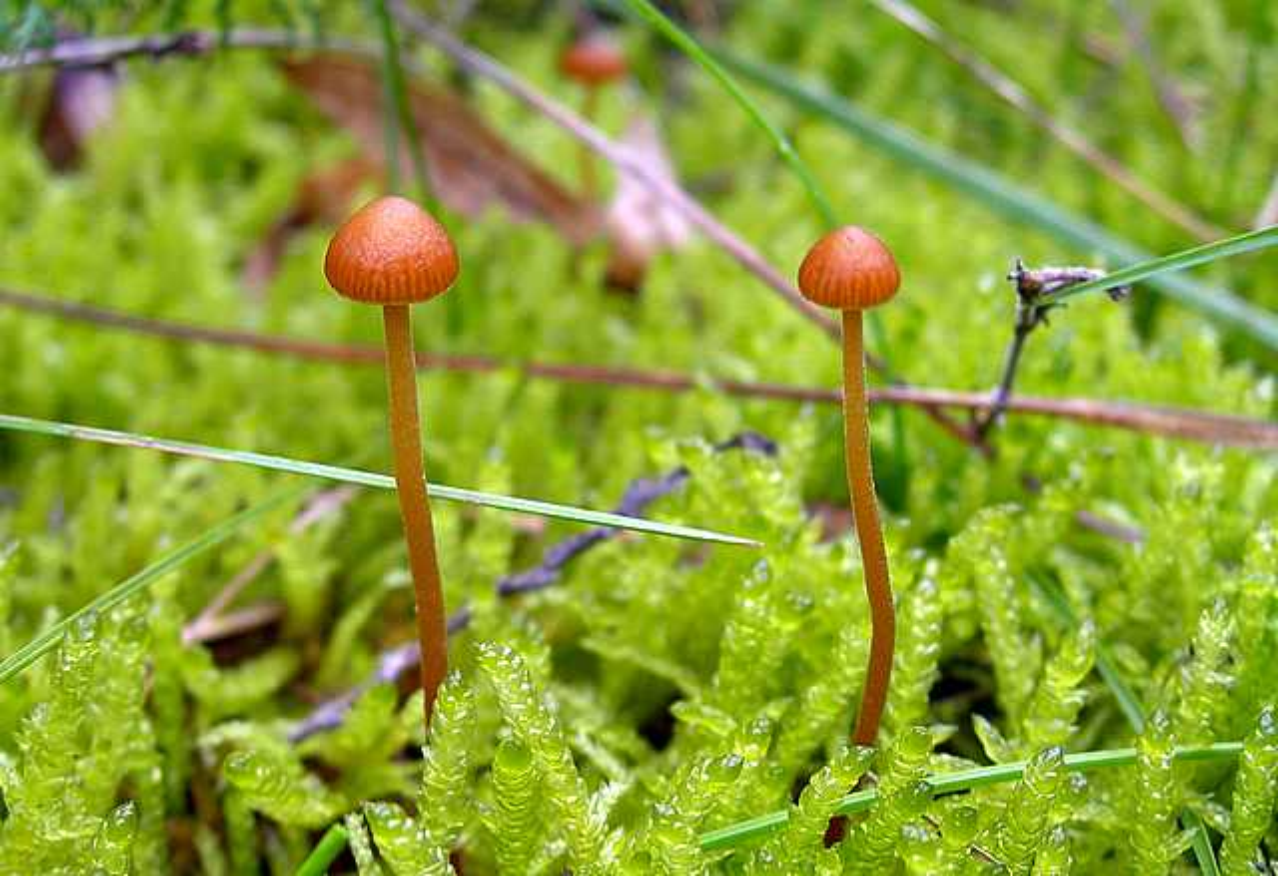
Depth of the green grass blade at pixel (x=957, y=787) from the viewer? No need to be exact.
14 centimeters
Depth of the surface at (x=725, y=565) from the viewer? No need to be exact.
17 centimeters
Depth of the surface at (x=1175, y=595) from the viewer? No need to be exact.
18 centimeters
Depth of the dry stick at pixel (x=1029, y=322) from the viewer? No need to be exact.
17 centimeters
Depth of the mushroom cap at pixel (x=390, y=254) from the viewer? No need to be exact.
14 centimeters
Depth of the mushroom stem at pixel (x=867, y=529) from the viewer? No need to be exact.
15 centimeters
